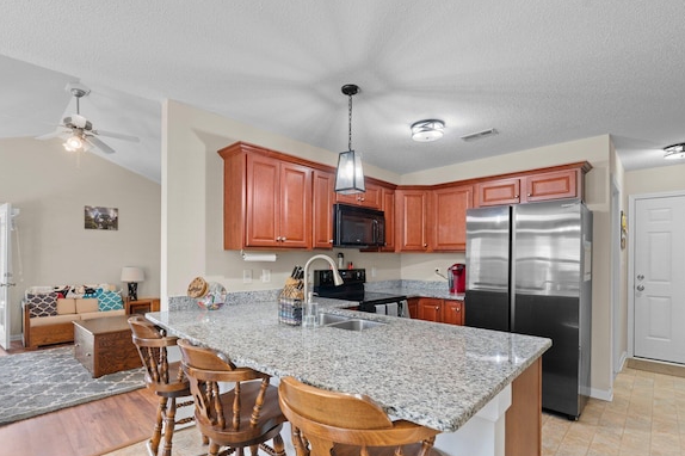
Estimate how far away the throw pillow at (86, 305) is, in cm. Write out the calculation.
Endpoints: (75, 305), (98, 305)
Actual size ≈ 35.2 cm
Size in the image = 98 - 75 = 23 px
Focal length ≈ 350 px
Distance from the camera = focal length * actual size / size in the image = 350 * 35.2 / 23 = 535.7 cm
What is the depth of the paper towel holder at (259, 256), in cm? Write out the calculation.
Endpoints: (241, 256), (276, 258)
Actual size ≈ 32.1 cm
Size in the image = sqrt((276 - 241)^2 + (258 - 256)^2) = 35 px
Distance from the camera = focal length * actual size / size in the image = 350 * 32.1 / 35 = 321.0 cm
